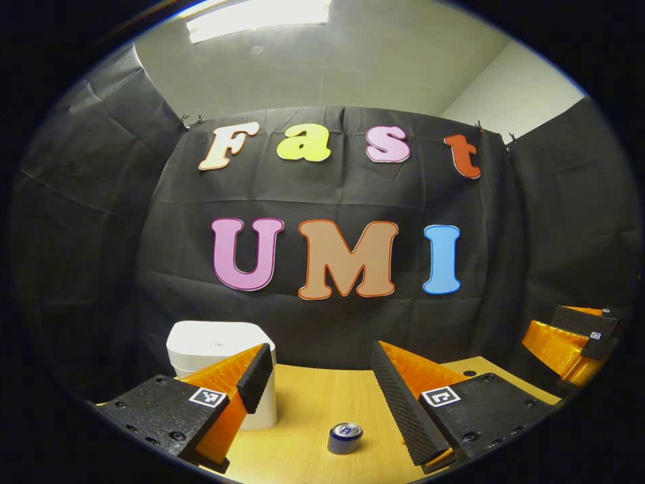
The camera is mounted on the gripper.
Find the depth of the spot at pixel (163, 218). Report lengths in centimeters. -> Roughly 76.9 centimeters from the viewpoint.
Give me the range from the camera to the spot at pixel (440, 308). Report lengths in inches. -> Looks like 24.8 inches.
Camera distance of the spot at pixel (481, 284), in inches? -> Maybe 23.7 inches.
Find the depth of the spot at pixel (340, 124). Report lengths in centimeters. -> It's about 79.6 centimeters away.
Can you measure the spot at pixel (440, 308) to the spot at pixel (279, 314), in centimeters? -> That's roughly 56.9 centimeters.
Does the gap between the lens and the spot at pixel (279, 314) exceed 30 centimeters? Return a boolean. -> True
